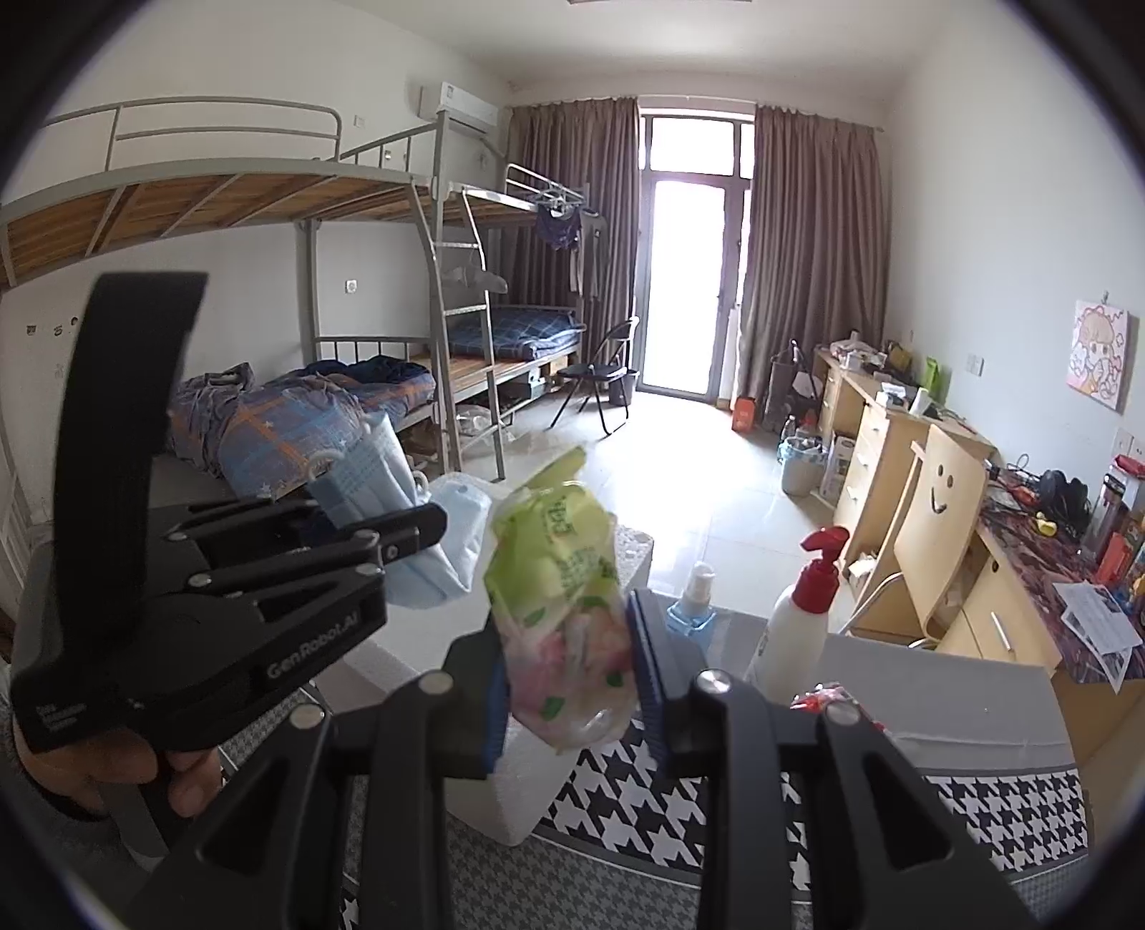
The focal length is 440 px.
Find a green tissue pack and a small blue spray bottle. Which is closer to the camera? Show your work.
Green tissue pack: at (566, 594), depth ≈ 10.1 cm
Small blue spray bottle: at (693, 609), depth ≈ 30.9 cm
Depths: 10.1 < 30.9
Closer: green tissue pack
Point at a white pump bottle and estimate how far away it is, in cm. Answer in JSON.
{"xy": [795, 630], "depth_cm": 23.7}
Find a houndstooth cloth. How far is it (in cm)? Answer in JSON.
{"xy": [651, 813], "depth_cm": 24.4}
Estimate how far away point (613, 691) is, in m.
0.100
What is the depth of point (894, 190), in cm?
210.9
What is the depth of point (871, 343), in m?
2.765
